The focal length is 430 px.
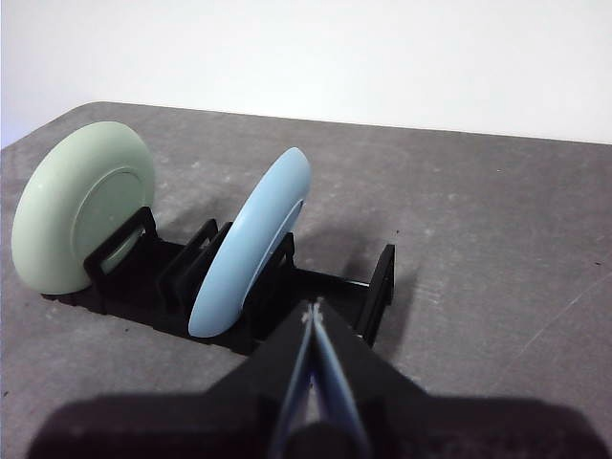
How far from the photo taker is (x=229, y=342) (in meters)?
0.44

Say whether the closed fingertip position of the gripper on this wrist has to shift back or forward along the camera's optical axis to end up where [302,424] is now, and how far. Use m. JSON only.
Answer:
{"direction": "back", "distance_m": 0.018}

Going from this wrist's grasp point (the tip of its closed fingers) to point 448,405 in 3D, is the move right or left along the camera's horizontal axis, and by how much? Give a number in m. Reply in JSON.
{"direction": "right", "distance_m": 0.018}

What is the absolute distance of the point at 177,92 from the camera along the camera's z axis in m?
0.92

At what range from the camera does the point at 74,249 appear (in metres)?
0.43

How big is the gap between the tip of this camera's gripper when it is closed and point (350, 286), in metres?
0.34

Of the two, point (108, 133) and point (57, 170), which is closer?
point (57, 170)

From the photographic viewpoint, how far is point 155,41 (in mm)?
863

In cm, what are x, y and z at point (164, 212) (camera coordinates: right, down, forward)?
(-22.0, -2.3, 64.0)

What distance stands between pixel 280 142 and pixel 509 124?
39.0 centimetres

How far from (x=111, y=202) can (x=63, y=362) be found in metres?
0.17

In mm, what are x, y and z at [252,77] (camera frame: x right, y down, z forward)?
(-118, -292, 837)

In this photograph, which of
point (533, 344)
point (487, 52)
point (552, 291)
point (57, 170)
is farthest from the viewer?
point (487, 52)

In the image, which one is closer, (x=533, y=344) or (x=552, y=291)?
(x=533, y=344)

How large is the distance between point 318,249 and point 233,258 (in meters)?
0.24

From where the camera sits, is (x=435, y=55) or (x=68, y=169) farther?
(x=435, y=55)

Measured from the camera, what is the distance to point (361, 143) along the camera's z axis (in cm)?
74.6

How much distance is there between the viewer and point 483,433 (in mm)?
53

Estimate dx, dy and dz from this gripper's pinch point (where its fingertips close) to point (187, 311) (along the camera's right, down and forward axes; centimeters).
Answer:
(-12.7, 5.8, 30.2)

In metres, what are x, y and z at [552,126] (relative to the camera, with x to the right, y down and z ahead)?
(0.385, -0.164, 0.700)

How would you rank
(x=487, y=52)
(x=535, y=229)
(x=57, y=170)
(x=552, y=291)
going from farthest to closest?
(x=487, y=52)
(x=535, y=229)
(x=552, y=291)
(x=57, y=170)

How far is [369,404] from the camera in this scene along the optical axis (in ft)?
0.23

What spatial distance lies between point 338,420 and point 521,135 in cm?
74.6

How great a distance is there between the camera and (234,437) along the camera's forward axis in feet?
0.17

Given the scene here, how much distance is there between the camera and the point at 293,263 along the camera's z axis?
1.620 ft

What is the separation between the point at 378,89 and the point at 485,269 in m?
0.41

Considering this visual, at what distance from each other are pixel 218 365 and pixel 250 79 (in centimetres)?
59.4
